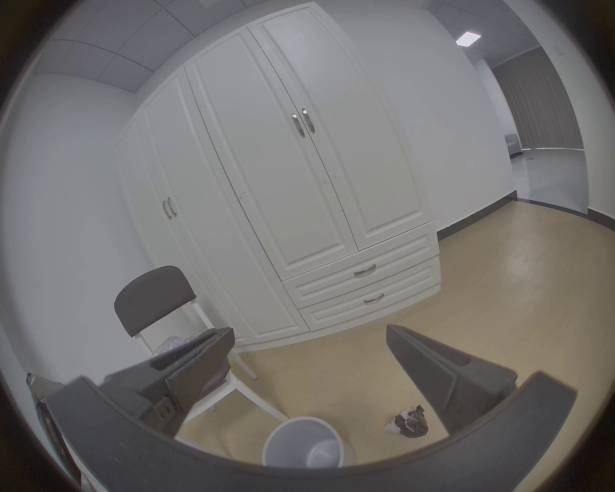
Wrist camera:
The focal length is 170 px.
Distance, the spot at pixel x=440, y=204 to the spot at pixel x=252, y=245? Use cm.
147.9
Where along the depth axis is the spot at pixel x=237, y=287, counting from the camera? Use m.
0.841
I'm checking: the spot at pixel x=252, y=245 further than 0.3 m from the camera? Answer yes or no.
yes
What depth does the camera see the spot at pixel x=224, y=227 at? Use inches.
29.1
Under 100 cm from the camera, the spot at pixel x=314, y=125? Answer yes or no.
yes
